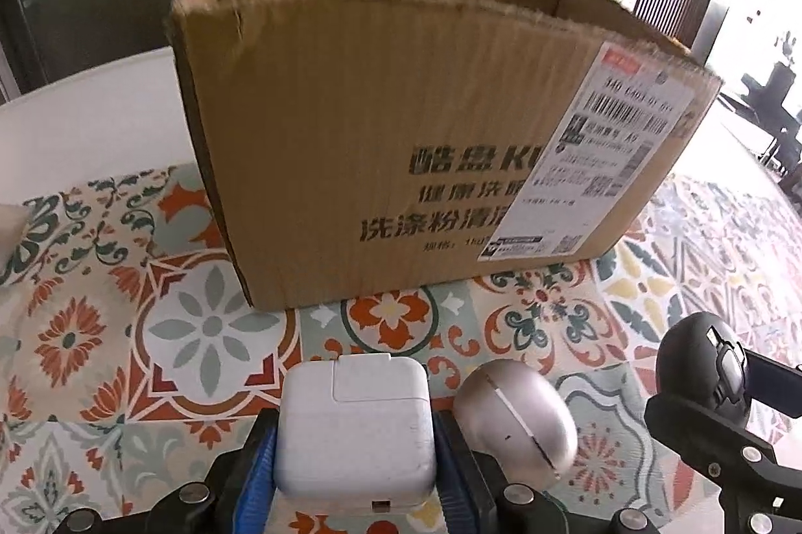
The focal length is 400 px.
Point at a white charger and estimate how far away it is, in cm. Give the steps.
Location: (354, 429)
Edges: (278, 432), (432, 432)
Size in the image = 432 - 278 = 154 px
True size ≈ 4.2 cm
Distance from the camera = focal length × true size / size in the image = 400 × 4.2 / 154 = 10.9 cm
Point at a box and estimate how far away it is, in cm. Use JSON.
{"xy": [401, 114], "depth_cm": 10.9}
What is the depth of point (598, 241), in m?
0.207
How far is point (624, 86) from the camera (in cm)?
10.6
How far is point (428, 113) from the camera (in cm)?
11.1
